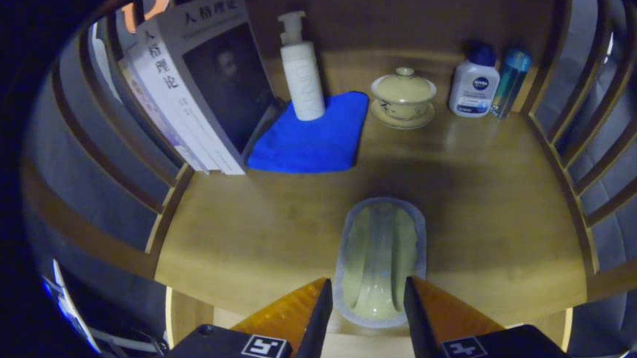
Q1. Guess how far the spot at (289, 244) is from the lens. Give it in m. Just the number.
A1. 0.226

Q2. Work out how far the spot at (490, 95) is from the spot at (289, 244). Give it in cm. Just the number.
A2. 32.9

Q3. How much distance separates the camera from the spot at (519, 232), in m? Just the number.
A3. 0.167

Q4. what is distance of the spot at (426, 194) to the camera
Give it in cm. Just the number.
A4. 22.5

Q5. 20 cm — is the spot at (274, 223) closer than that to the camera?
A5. No

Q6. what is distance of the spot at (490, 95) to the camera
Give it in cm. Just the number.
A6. 23.7

